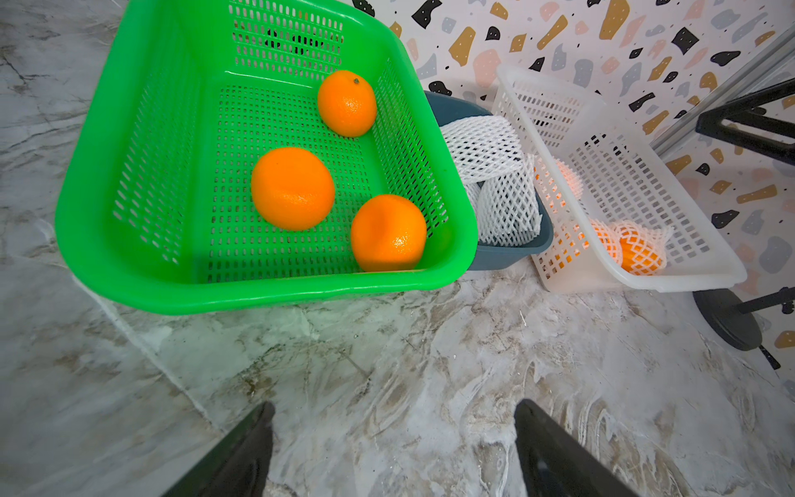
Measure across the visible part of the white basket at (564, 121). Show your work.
Actual size ≈ 29.9 cm
Opposite edges: (498, 89), (656, 290)
Size in pixels = √((656 - 498)² + (290 - 89)²) = 256 px
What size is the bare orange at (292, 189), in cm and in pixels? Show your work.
Actual size ≈ 7.0 cm
Opposite edges: (292, 147), (292, 230)
Size in pixels = 230 - 147 = 83 px
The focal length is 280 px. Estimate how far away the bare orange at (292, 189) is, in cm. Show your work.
Distance = focal length · actual size / size in pixels = 280 · 7.0 / 83 = 23.6 cm
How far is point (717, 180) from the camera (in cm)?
56.2
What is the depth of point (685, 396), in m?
0.356
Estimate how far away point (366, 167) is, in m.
0.356
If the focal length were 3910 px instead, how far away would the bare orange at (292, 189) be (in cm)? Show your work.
Distance = focal length · actual size / size in pixels = 3910 · 7.0 / 83 = 329.8 cm
